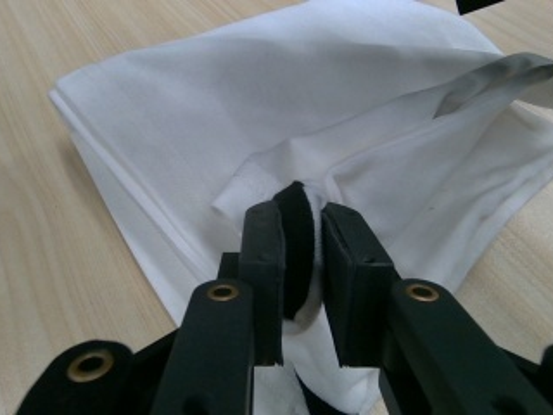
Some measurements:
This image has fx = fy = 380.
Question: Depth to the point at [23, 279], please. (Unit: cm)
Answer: 14.0

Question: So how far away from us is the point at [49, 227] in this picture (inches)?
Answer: 6.0

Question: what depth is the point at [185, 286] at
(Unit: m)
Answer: 0.127

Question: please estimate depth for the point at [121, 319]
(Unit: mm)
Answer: 132

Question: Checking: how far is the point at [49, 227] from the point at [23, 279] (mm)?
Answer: 23

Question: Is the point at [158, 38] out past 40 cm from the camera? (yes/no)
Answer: no

